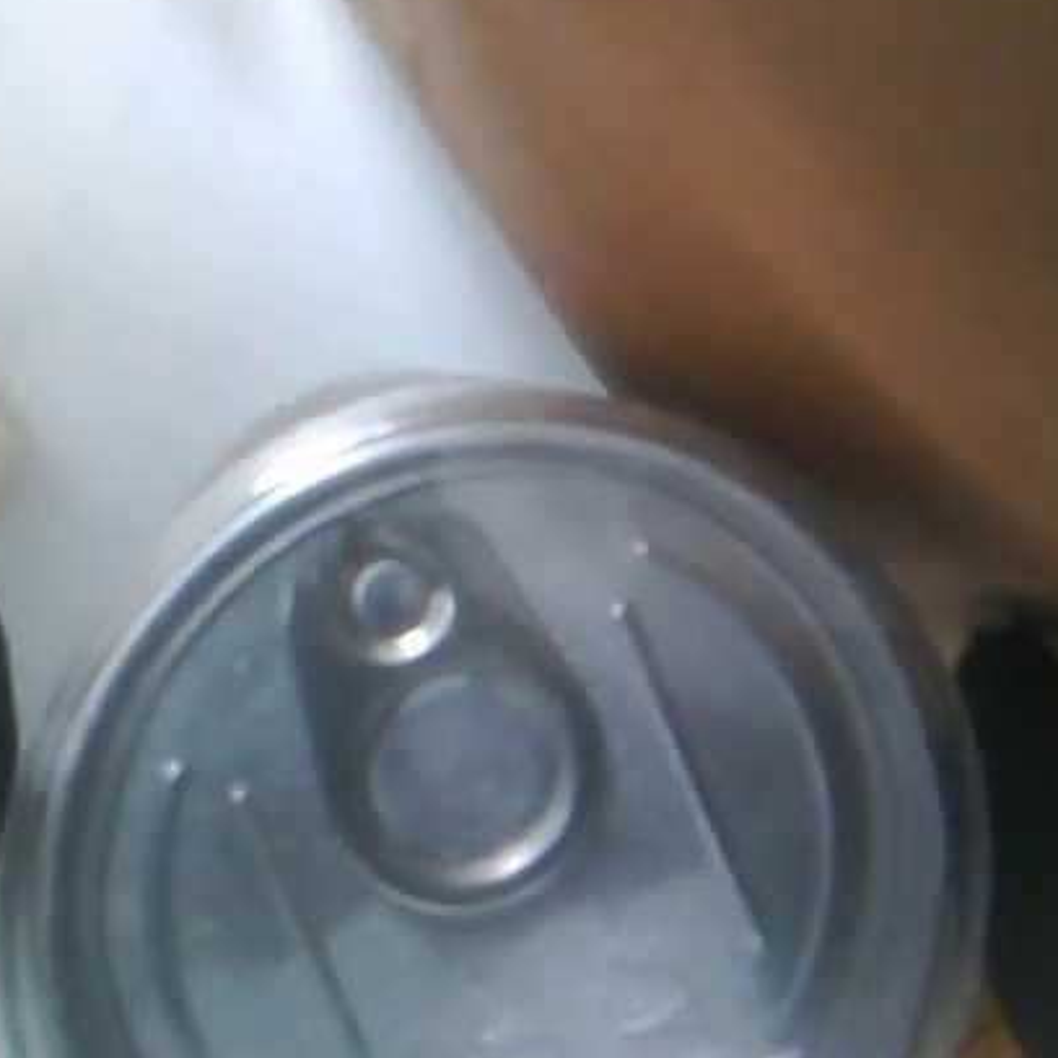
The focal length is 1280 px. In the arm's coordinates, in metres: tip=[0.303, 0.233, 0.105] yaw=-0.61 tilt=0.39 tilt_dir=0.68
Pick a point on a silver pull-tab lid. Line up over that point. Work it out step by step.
Silver pull-tab lid: at (504, 745)
Where the gripper would land: (493, 740)
Error right in the picture ≈ -0.002 m
Error up in the picture ≈ 0.007 m
Picture right, in the arm's axes = (cos(yaw), sin(yaw)) = (cos(-0.61), sin(-0.61)) = (0.820, -0.573)
Picture up, in the arm's axes = (-sin(yaw), cos(yaw)) = (0.573, 0.820)
Move = error right · picture right + error up · picture up = -0.002 · (0.820, -0.573) + 0.007 · (0.573, 0.820) = (0.002, 0.007) m
New position = tip + move = (0.303, 0.233) + (0.002, 0.007) = (0.305, 0.240) m
Distance to move = √(0.002² + 0.007²) = 0.007 m
Lined up before moving (within 0.02 m)? 0.007 < 0.02, so yes
